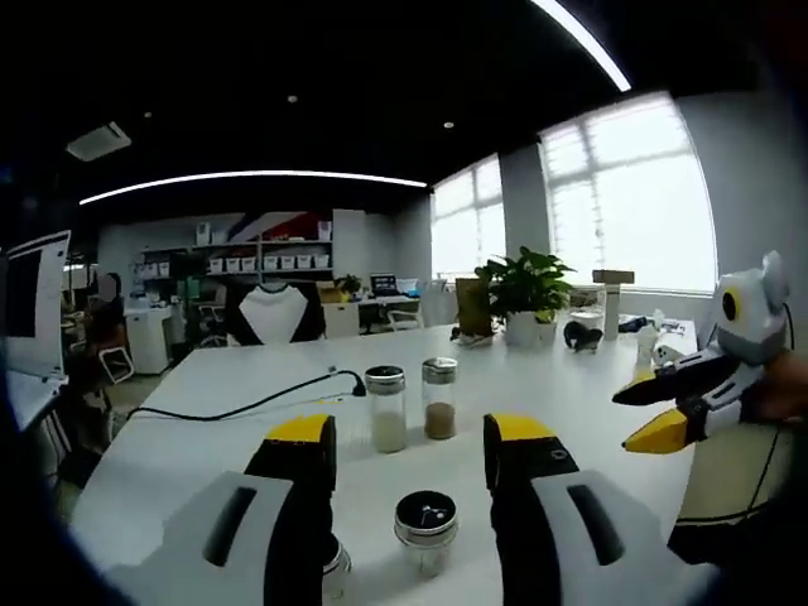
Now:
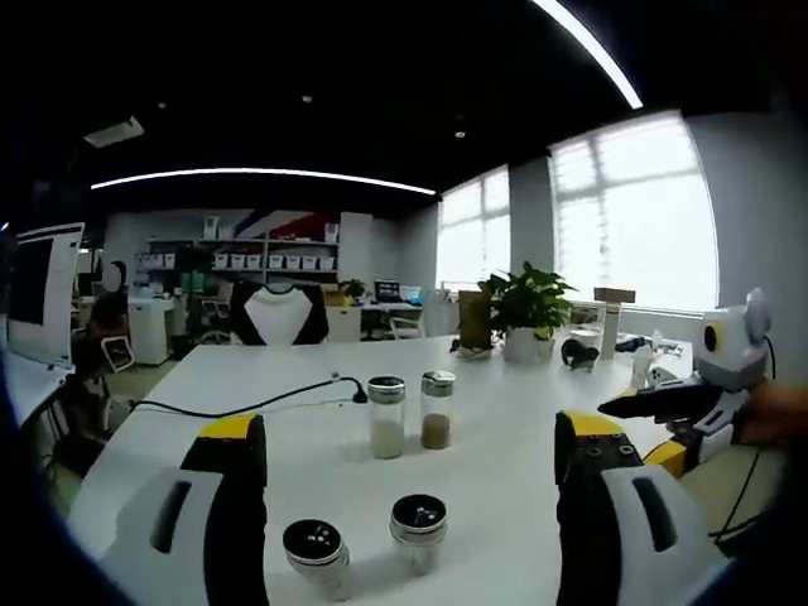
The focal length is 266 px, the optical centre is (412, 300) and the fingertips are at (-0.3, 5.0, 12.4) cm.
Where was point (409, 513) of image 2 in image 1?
[415, 512]
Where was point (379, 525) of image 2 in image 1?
[382, 527]
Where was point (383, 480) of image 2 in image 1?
[386, 476]
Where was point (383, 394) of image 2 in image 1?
[381, 385]
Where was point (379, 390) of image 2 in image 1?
[377, 381]
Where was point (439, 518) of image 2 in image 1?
[449, 517]
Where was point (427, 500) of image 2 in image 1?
[434, 497]
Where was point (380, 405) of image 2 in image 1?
[379, 397]
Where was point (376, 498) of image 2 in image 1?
[379, 496]
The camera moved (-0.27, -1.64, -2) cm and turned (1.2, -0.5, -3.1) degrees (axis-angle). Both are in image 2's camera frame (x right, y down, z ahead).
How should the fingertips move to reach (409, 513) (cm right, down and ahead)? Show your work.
Same point in image 1: (415, 512)
Lens distortion: too large to triangulate
Depth by eye ≈ 15.6 cm
Right of the camera ≈ -0.2 cm
Down from the camera ≈ 16.3 cm
From the fingertips = (right, down, depth) - fingertips = (-0.2, 16.3, 15.6) - (-0.3, 5.0, 12.4) = (0.1, 11.3, 3.2) cm
If I closed now, would that point be between the fingertips? no
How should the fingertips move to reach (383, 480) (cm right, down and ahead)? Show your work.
Same point in image 1: (386, 476)
Lens distortion: too large to triangulate
Depth by eye ≈ 29.8 cm
Right of the camera ≈ -3.9 cm
Down from the camera ≈ 24.3 cm
From the fingertips = (right, down, depth) - fingertips = (-3.9, 24.3, 29.8) - (-0.3, 5.0, 12.4) = (-3.6, 19.3, 17.4) cm
If I closed now, would that point be between the fingertips? no
